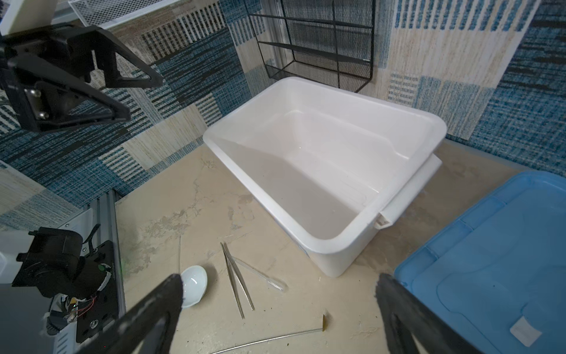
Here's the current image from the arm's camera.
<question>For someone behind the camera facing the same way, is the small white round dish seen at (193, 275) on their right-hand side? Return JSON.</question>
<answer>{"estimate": "no"}</answer>
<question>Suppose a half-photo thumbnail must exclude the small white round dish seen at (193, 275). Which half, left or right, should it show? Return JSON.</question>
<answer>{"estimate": "right"}</answer>
